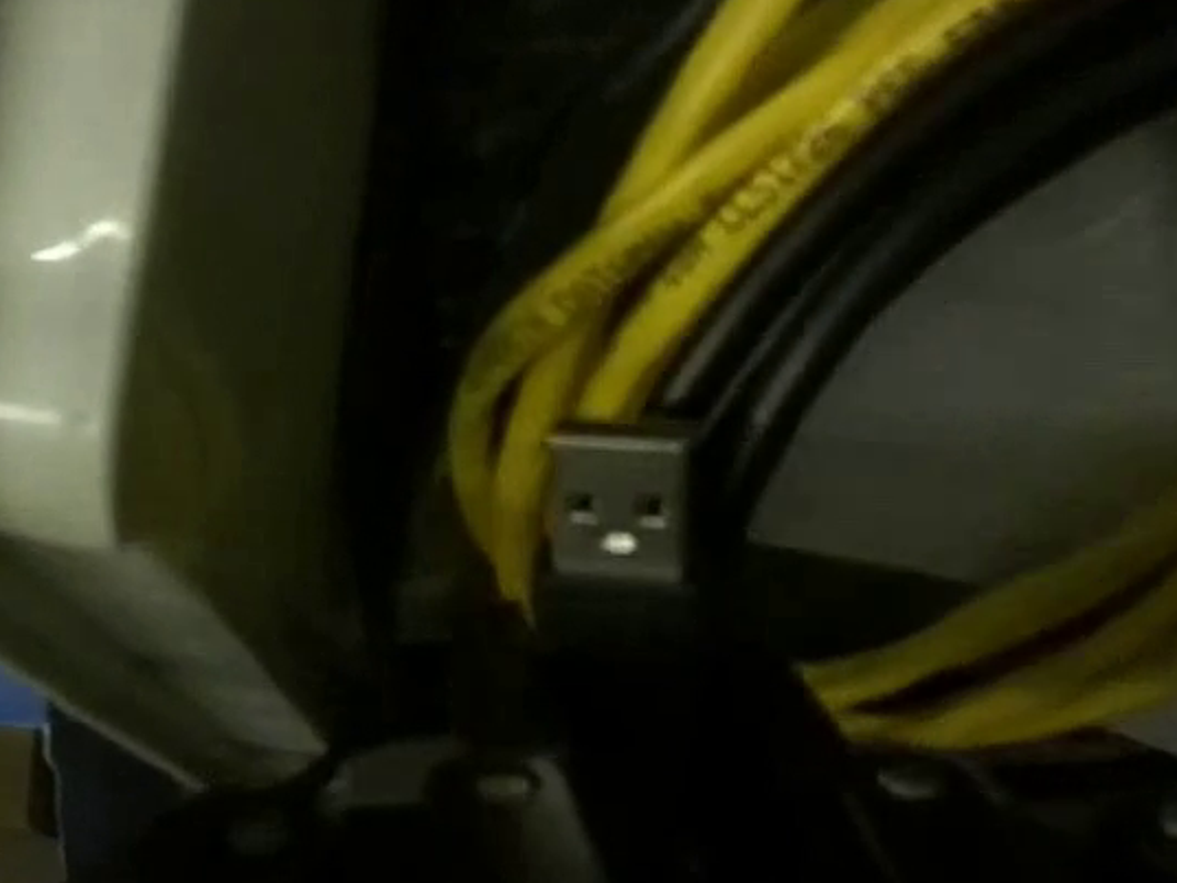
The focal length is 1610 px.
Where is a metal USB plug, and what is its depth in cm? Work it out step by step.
Position in the image: (620, 504)
Endpoints: (620, 429), (620, 585)
Apparent size = 585 - 429 = 156 px
Real size ≈ 1.5 cm
Depth = focal length * real size / apparent size = 1610 * 1.5 / 156 = 15.5 cm
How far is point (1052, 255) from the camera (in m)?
0.189
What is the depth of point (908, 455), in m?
0.204
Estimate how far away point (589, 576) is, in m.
0.155
